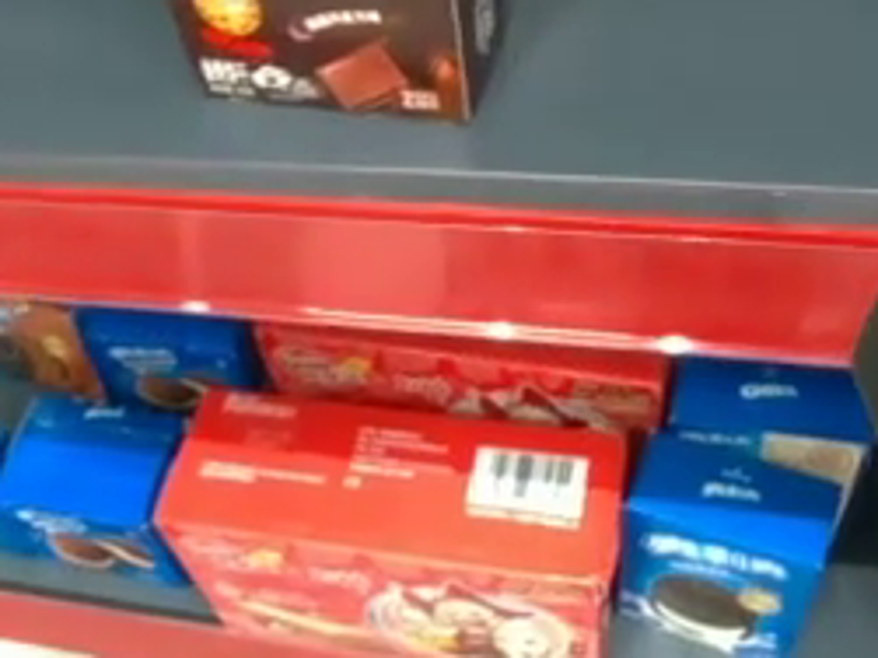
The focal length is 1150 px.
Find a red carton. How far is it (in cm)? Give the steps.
Pixel: (379, 530)
Opposite edges: (158, 511), (614, 561)
Span in pixels = √((614 − 158)² + (561 − 511)²) = 459 px
Actual span ≈ 23.9 cm
Distance from the camera = focal length × actual span ÷ span in pixels = 1150 × 23.9 ÷ 459 = 59.9 cm
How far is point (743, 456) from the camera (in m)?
0.594
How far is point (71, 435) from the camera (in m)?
0.735
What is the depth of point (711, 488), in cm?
58.5
